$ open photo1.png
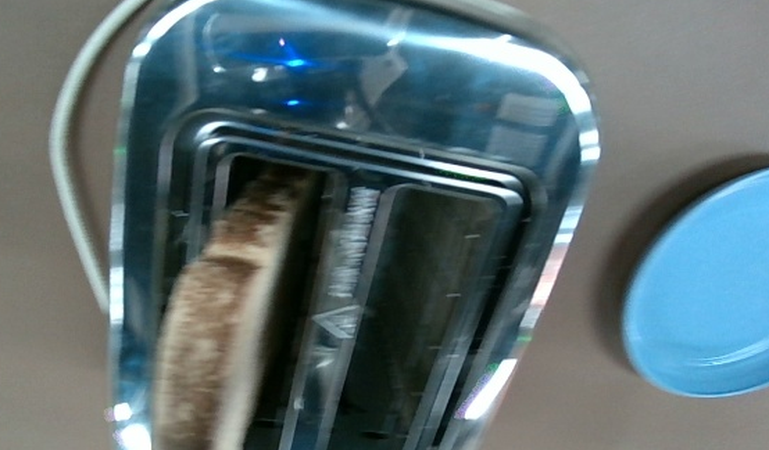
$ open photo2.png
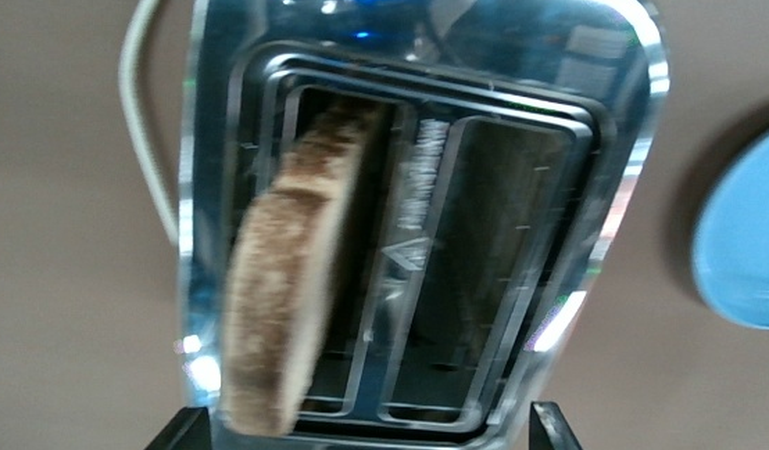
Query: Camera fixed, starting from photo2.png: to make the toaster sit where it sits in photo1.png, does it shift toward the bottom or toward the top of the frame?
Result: toward the bottom
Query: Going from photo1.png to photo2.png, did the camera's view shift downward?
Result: yes
